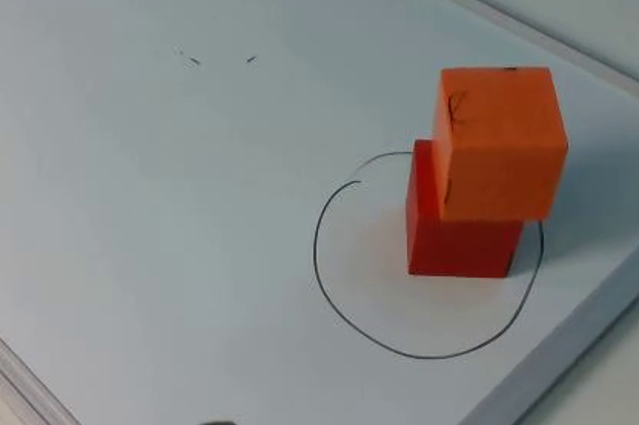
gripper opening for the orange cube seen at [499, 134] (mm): 61
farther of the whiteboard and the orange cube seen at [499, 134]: whiteboard
